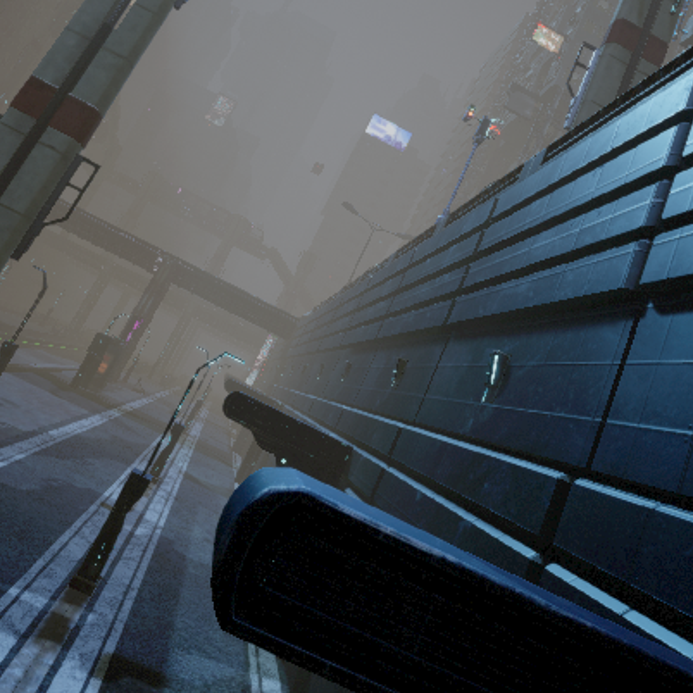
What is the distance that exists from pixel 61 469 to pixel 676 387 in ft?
61.2

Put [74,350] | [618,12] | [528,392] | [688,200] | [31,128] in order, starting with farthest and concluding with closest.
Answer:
[74,350]
[618,12]
[31,128]
[528,392]
[688,200]

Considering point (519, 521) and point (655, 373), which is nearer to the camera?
point (655, 373)

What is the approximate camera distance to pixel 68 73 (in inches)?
572

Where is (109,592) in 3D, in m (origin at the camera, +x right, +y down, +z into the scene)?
(-5.19, 5.21, 12.68)

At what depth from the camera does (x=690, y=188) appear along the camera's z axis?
6651 millimetres

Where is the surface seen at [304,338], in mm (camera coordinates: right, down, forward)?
(-3063, -827, 39425)

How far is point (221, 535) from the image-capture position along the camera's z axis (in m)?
2.83

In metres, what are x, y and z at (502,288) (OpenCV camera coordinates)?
(2.96, -1.18, 10.62)

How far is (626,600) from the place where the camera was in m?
5.54

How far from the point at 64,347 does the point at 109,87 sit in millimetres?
60030

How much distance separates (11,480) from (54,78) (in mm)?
11430

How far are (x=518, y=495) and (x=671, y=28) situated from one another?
65.8 feet

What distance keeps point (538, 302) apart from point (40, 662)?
974 cm

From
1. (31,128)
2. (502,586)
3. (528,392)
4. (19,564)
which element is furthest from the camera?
(31,128)

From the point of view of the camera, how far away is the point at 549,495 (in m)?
6.82

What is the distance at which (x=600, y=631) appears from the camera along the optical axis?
3144mm

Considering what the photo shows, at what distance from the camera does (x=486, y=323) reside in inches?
431

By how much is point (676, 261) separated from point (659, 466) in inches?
91.3

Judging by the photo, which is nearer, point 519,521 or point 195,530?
point 519,521

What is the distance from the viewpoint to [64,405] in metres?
29.1

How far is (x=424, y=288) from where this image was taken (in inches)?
619

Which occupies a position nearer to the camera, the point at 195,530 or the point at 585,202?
the point at 585,202
